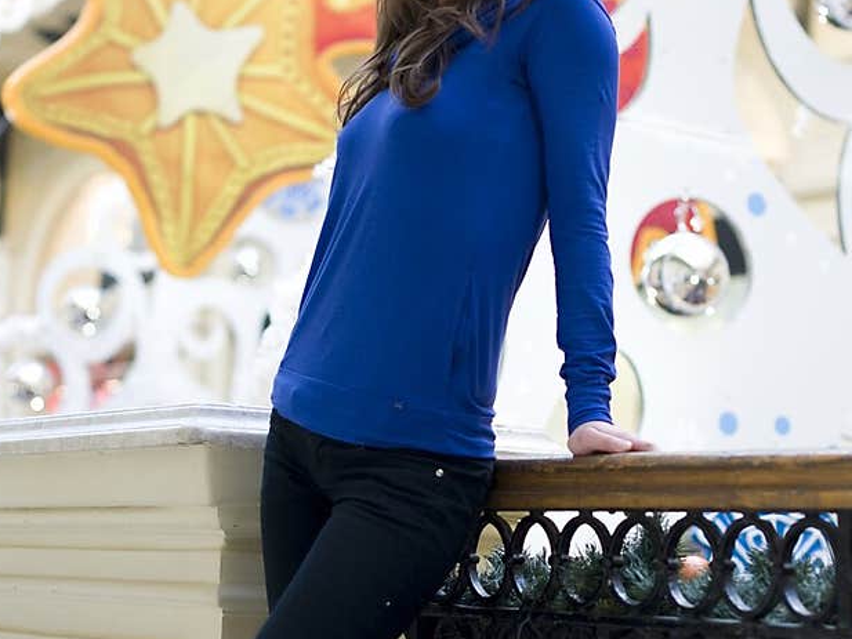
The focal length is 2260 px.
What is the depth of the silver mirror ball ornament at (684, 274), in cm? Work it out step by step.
Edge pixels: (638, 277), (731, 277)
True span ≈ 26.4 cm
Span in the image = 731 - 638 = 93 px
Depth = focal length * true span / span in the image = 2260 * 26.4 / 93 = 641.5 cm
